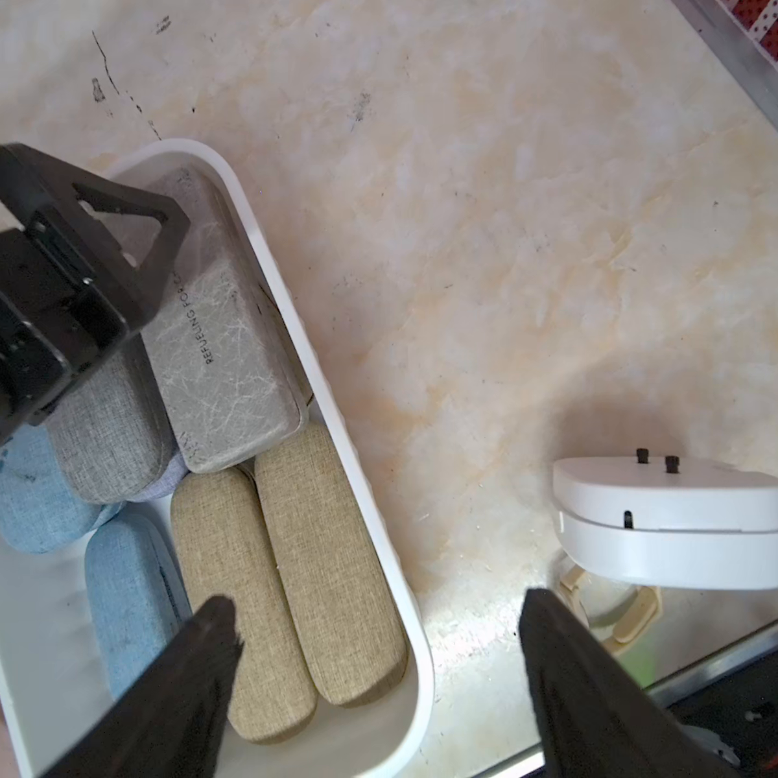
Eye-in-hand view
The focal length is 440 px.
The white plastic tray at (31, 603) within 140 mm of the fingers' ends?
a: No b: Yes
a: No
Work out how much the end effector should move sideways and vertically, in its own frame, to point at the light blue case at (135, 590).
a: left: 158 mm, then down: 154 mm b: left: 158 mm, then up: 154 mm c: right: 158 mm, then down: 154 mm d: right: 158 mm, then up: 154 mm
a: left: 158 mm, then down: 154 mm
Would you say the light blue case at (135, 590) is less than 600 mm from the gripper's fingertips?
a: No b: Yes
b: Yes
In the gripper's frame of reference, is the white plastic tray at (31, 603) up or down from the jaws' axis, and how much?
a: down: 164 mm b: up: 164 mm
a: down: 164 mm
